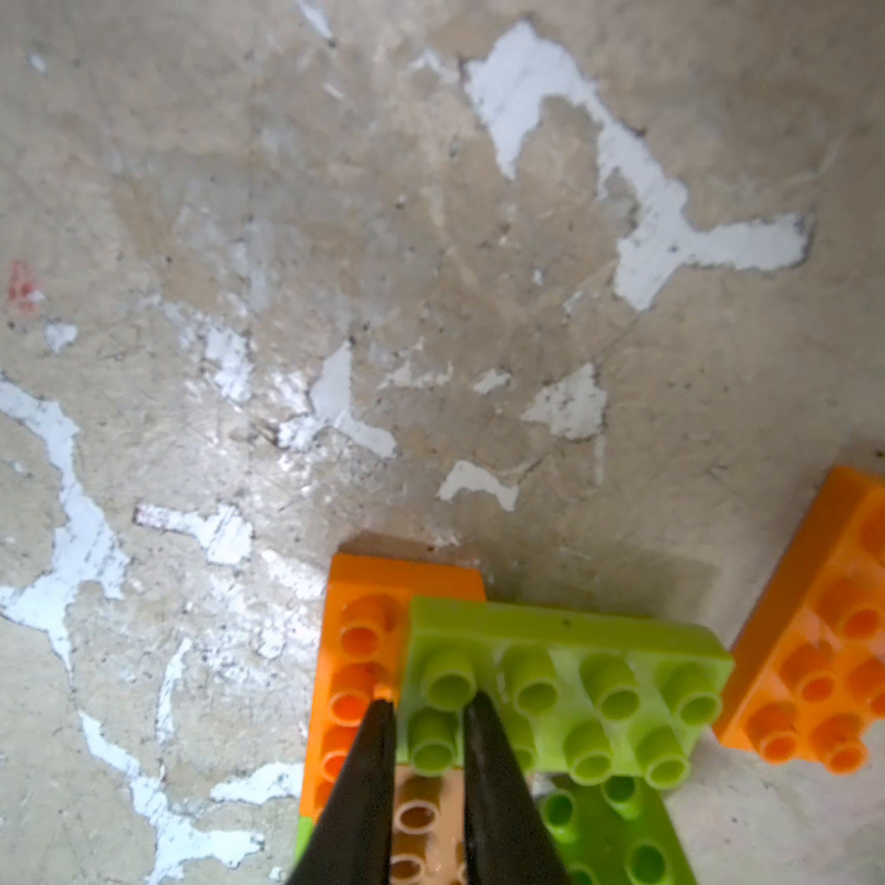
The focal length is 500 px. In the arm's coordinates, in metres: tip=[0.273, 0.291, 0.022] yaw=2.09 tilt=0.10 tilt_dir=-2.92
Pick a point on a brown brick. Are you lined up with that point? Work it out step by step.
Brown brick: at (414, 819)
Where the gripper would land: (428, 724)
Offset right in the picture ≈ -0.003 m
Offset up in the picture ≈ -0.024 m
Picture right, in the arm's axes = (cos(yaw), sin(yaw)) = (cos(2.09), sin(2.09)) = (-0.496, 0.868)
Picture up, in the arm's axes = (-sin(yaw), cos(yaw)) = (-0.868, -0.496)
Move = offset right × picture right + offset up × picture up = -0.003 × (-0.496, 0.868) + (-0.024) × (-0.868, -0.496) = (0.022, 0.009) m
Target = tip + move = (0.273, 0.291) + (0.022, 0.009) = (0.295, 0.300) m
Length of the move = √(0.022² + 0.009²) = 0.024 m
Lined up (within 0.02 m)? 0.024 ≥ 0.02, so no
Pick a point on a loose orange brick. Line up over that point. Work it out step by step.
Loose orange brick: at (862, 622)
Where the gripper would land: (428, 724)
Offset right in the picture ≈ 0.086 m
Offset up in the picture ≈ 0.015 m
Picture right, in the arm's axes = (cos(yaw), sin(yaw)) = (cos(2.09), sin(2.09)) = (-0.496, 0.868)
Picture up, in the arm's axes = (-sin(yaw), cos(yaw)) = (-0.868, -0.496)
Move = offset right × picture right + offset up × picture up = 0.086 × (-0.496, 0.868) + 0.015 × (-0.868, -0.496) = (-0.056, 0.067) m
Target = tip + move = (0.273, 0.291) + (-0.056, 0.067) = (0.217, 0.358) m
Length of the move = √((-0.056)² + 0.067²) = 0.087 m
Lined up to begin with (within 0.02 m)? 0.087 ≥ 0.02, so no
